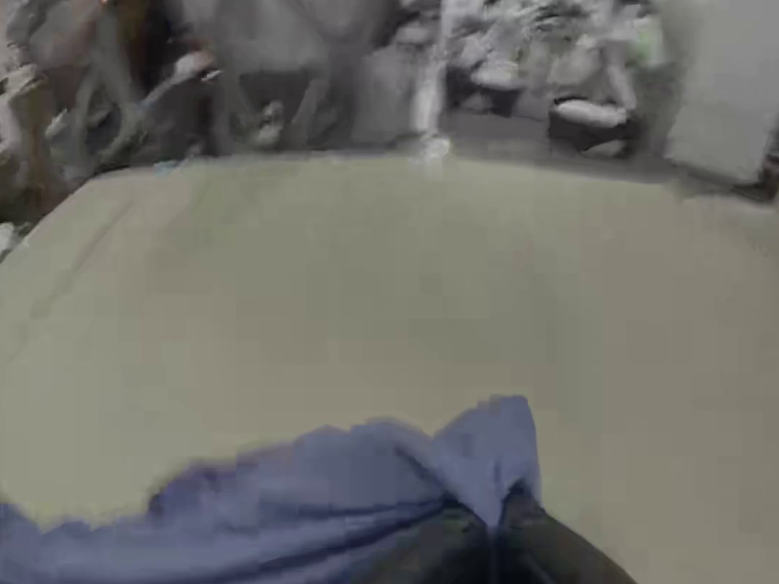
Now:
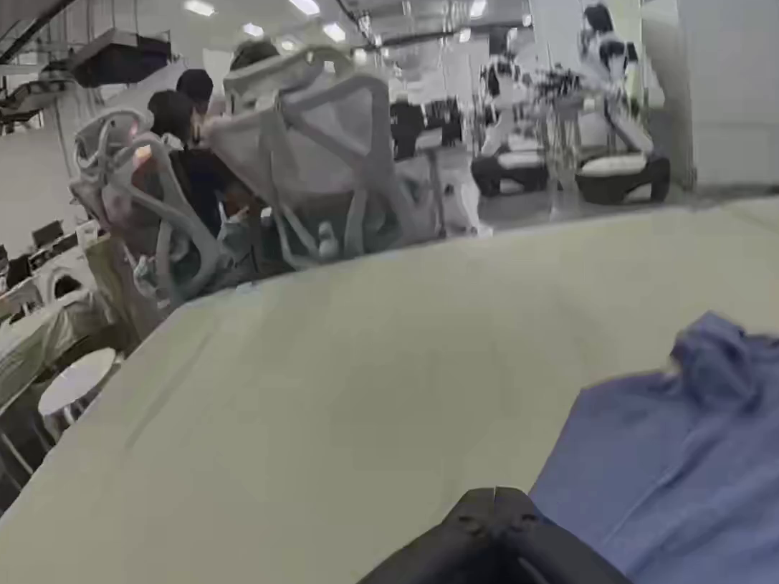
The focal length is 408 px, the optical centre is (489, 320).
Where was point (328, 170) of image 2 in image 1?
[293, 43]
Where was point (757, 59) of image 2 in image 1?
[770, 59]
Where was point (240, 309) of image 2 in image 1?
[155, 193]
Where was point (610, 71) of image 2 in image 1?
[620, 18]
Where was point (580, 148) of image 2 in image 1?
[561, 84]
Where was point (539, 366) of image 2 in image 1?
[482, 352]
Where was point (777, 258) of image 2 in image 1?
[750, 280]
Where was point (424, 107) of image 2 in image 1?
out of view
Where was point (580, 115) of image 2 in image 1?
[570, 50]
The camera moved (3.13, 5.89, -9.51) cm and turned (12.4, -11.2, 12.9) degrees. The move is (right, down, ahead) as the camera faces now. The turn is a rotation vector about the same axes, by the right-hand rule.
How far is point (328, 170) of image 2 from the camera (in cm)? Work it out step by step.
Match in image 1: (293, 43)
Lens distortion: too large to triangulate
Estimated depth ≈ 95.3 cm
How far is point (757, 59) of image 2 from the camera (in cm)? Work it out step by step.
Match in image 1: (770, 59)
Lens distortion: too large to triangulate
Estimated depth ≈ 230.4 cm
